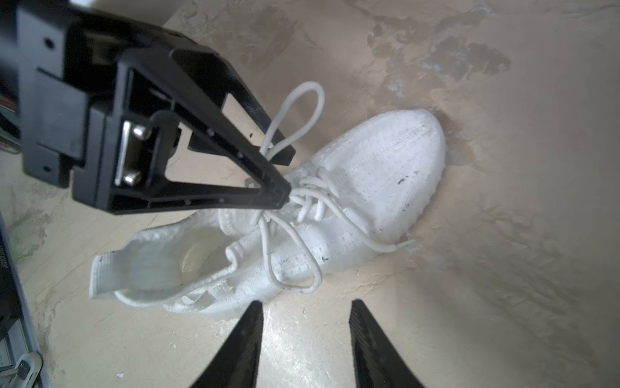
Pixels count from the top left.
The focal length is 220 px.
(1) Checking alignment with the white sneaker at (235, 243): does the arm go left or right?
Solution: left
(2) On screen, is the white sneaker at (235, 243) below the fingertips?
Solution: no
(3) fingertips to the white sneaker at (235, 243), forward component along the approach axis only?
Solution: 5.1 cm
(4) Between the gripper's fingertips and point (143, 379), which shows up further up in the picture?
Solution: the gripper's fingertips
